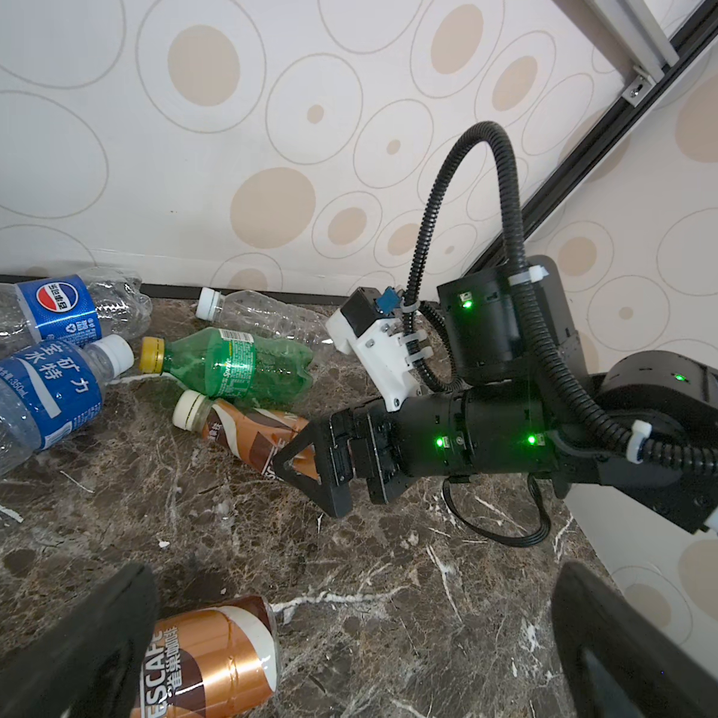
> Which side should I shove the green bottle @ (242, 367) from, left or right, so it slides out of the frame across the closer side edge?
right
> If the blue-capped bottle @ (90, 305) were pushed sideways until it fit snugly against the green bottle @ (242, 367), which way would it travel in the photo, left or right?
right
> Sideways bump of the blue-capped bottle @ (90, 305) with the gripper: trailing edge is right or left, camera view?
right
